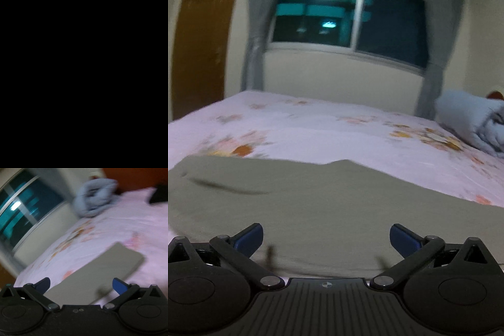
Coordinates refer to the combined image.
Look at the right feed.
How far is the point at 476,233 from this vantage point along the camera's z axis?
273 mm

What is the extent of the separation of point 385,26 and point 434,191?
1857 mm

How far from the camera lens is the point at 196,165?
0.304m

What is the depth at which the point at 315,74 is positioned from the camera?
5.414ft

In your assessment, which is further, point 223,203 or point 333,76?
point 333,76

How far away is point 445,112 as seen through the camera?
3.834ft

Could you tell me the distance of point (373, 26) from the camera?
4.945 feet

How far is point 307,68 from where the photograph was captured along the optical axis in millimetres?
1626

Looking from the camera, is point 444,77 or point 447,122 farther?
point 444,77

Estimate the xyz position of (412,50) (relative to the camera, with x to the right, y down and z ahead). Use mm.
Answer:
(777, -1200, 1603)

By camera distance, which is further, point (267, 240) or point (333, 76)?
point (333, 76)

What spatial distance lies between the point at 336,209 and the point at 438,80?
1899 mm

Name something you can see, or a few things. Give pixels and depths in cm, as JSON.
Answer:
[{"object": "bed", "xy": [327, 134], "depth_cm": 60.2}, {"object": "olive pants", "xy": [327, 204], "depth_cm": 28.2}]

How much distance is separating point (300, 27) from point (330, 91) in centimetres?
74.2

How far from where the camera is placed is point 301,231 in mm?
226

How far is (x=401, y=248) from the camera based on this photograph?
0.117 meters

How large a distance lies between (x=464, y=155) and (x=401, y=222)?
0.644m

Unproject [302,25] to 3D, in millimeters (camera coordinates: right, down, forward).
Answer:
(-302, -1384, 1490)
